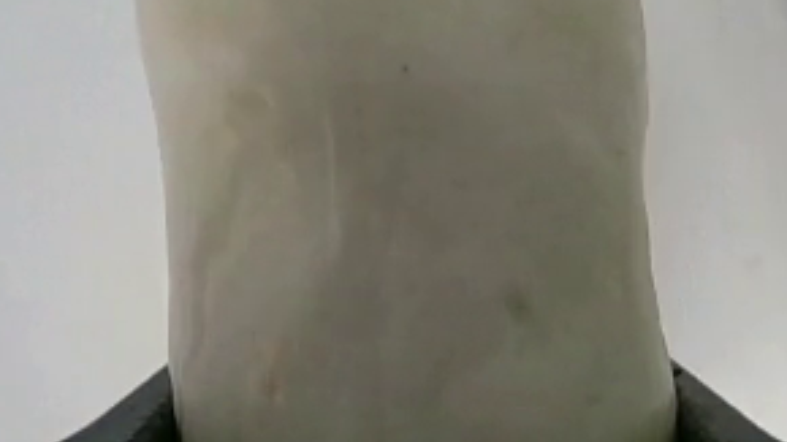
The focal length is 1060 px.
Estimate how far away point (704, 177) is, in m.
0.358
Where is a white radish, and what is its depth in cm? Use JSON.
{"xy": [392, 1], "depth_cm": 9.8}
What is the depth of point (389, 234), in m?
0.101
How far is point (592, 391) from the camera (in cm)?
10.6
